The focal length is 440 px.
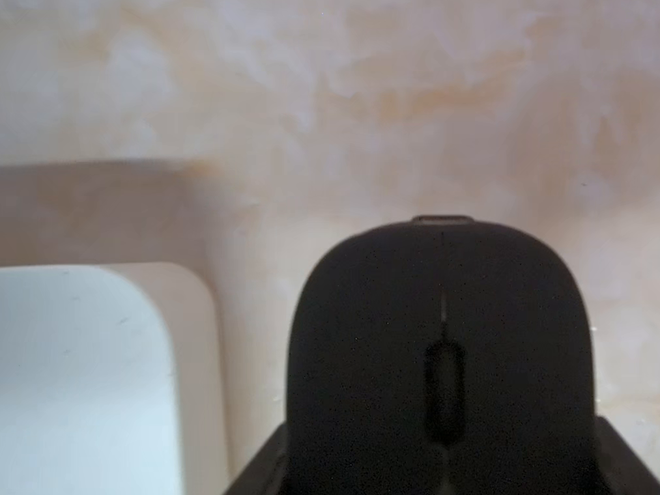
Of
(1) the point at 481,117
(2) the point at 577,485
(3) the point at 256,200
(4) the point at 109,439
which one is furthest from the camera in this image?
(4) the point at 109,439

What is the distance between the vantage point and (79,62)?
19.4cm

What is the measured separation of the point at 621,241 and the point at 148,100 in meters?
0.20

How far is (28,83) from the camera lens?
0.655 ft

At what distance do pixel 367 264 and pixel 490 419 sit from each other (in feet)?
0.10

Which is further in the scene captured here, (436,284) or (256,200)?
(256,200)

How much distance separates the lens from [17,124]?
0.20m

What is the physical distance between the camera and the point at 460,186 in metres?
0.17

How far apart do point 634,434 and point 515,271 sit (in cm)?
15.0

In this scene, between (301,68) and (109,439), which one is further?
(109,439)

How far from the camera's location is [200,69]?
183mm

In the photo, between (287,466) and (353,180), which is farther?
(353,180)

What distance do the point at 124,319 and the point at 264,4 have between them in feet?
0.42

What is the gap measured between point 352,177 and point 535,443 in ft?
0.41

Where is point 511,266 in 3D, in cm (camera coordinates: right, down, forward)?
(3.1, 0.3, 7.0)

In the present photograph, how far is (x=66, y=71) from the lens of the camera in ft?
0.64

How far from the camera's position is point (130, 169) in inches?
7.69

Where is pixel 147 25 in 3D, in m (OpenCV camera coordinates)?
(-0.068, -0.081, 0.185)

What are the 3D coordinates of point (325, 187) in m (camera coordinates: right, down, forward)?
(0.000, -0.023, 0.178)

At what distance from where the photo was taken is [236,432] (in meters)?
0.20

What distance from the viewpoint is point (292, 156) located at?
18.0 centimetres

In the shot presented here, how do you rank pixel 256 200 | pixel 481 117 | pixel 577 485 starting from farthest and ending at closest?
pixel 256 200 → pixel 481 117 → pixel 577 485
